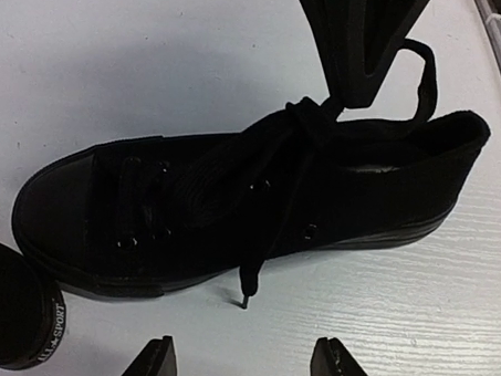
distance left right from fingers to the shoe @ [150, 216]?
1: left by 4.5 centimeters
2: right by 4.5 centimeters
1

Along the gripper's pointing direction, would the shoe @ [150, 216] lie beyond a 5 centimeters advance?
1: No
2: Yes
2

